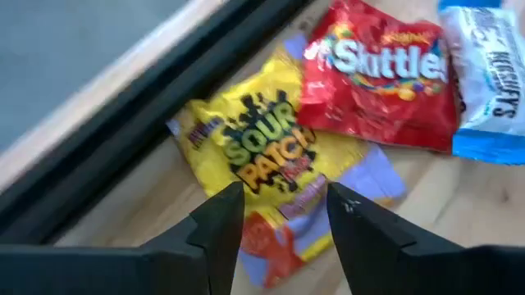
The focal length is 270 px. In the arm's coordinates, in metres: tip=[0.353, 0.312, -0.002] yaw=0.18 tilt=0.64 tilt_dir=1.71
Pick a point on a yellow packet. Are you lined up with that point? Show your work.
Yellow packet: pixel (286, 192)
Spot straight below the gripper: (288, 196)
Gap right in the picture ≈ -0.002 m
Gap up in the picture ≈ 0.000 m
Picture right, in the arm's axes = (cos(yaw), sin(yaw)) = (cos(0.18), sin(0.18)) = (0.984, 0.179)
Picture up, in the arm's axes = (-sin(yaw), cos(yaw)) = (-0.179, 0.984)
Move = gap right · picture right + gap up · picture up = -0.002 · (0.984, 0.179) + 0.000 · (-0.179, 0.984) = (-0.002, 0.000) m
Target = tip + move = (0.353, 0.312) + (-0.002, 0.000) = (0.351, 0.312) m
Distance to move = √((-0.002)² + 0.000²) = 0.002 m
Lined up (within 0.02 m)? 0.002 < 0.02, so yes
